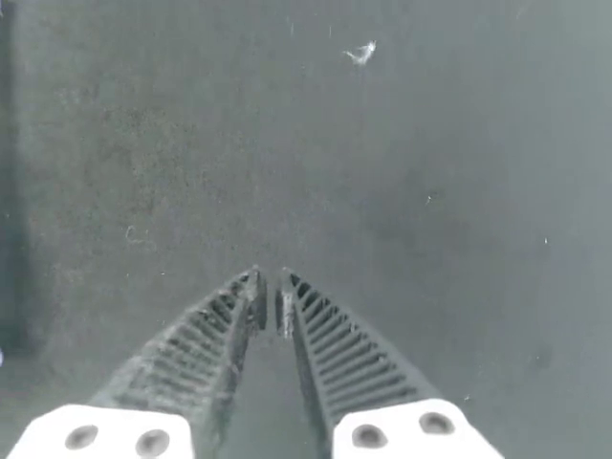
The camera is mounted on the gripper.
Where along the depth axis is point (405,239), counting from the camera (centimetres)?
Looks like 29.7 cm.
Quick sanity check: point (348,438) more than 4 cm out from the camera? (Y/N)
Y
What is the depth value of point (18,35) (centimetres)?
About 25.2 cm from the camera.
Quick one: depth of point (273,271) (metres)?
That's 0.273 m.
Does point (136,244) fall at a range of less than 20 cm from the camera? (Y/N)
N
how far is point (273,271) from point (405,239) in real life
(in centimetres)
It's about 9.4 cm.
